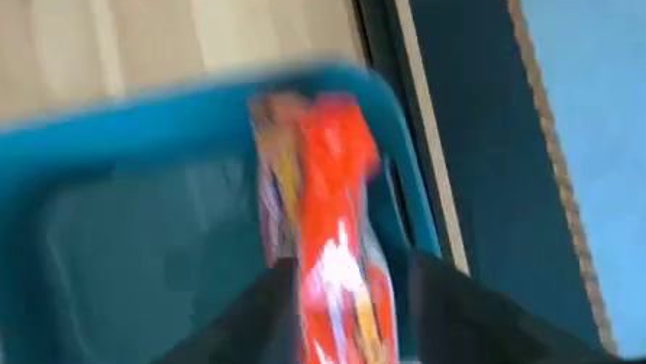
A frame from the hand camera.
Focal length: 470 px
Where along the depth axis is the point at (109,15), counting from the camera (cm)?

27.4cm

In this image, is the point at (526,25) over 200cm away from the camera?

no

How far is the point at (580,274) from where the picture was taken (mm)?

1182mm

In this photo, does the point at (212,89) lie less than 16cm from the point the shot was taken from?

no

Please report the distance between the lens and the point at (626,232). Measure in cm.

123.5cm

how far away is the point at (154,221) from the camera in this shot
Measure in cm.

26.4cm

